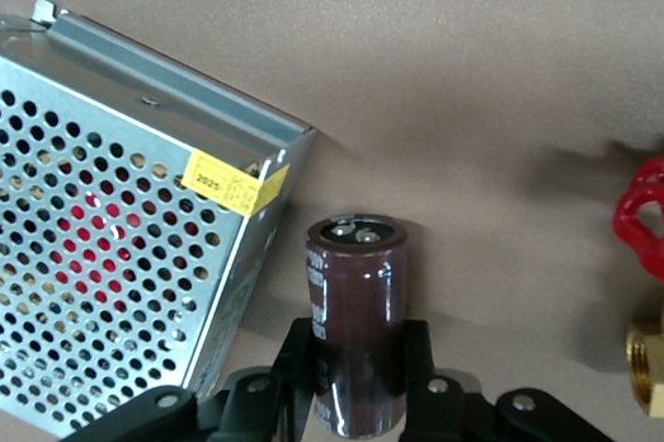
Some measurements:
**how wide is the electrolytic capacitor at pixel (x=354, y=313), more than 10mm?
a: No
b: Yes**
b

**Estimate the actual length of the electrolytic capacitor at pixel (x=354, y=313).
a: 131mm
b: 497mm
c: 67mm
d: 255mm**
c

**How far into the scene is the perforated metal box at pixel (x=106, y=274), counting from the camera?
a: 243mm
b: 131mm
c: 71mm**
b

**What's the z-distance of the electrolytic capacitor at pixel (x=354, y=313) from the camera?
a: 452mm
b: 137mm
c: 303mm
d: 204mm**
b

